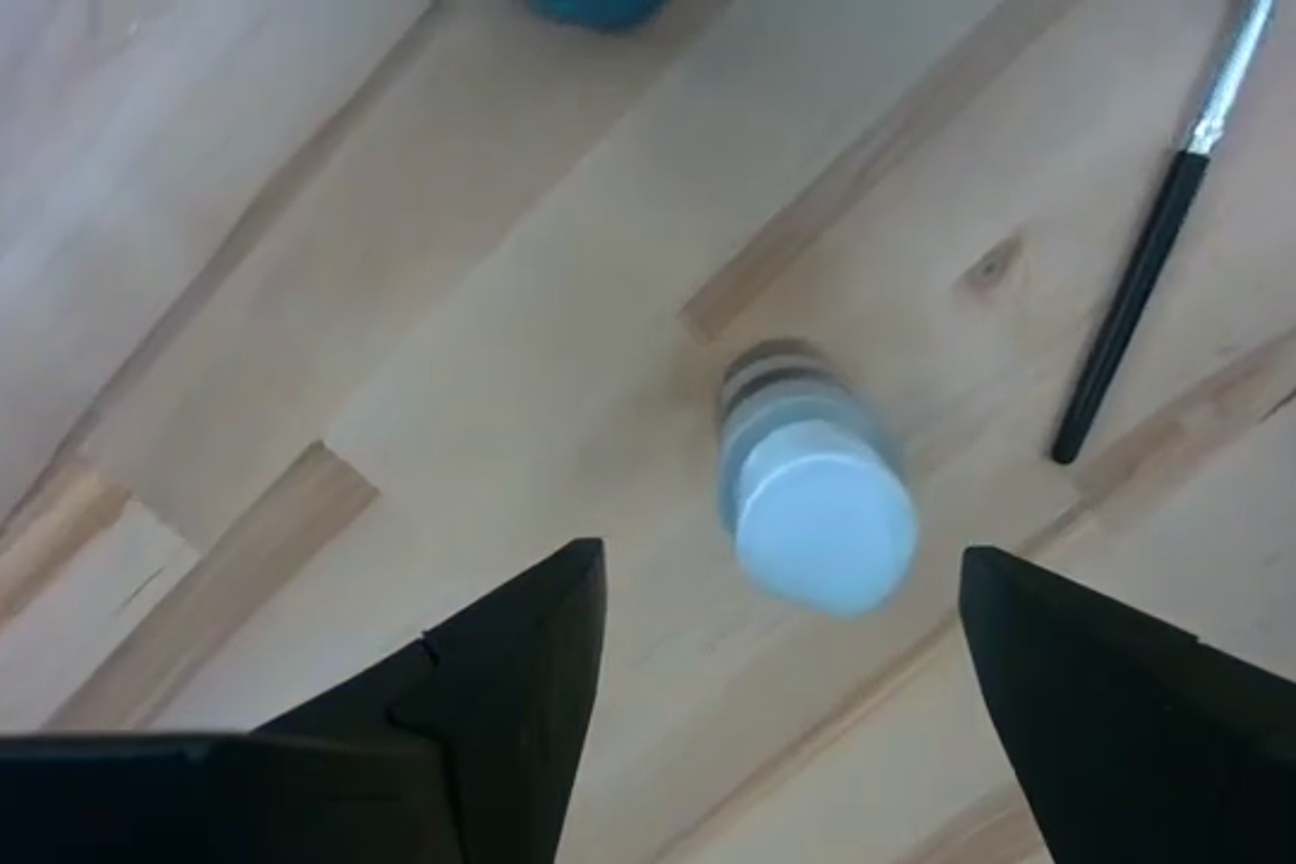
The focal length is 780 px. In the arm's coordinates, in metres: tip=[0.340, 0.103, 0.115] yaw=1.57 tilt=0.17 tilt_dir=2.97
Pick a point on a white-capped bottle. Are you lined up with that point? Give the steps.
White-capped bottle: pixel (810, 488)
Spot straight below the gripper: (781, 560)
Error right in the picture ≈ 0.004 m
Error up in the picture ≈ 0.011 m
Picture right, in the arm's axes = (cos(yaw), sin(yaw)) = (cos(1.57), sin(1.57)) = (0.001, 1.000)
Picture up, in the arm's axes = (-sin(yaw), cos(yaw)) = (-1.000, 0.001)
Move = error right × picture right + error up × picture up = 0.004 × (0.001, 1.000) + 0.011 × (-1.000, 0.001) = (-0.011, 0.004) m
New position = tip + move = (0.340, 0.103) + (-0.011, 0.004) = (0.329, 0.107) m
Length of the move = √((-0.011)² + 0.004²) = 0.012 m
Lined up (within 0.02 m)? 0.012 < 0.02, so yes
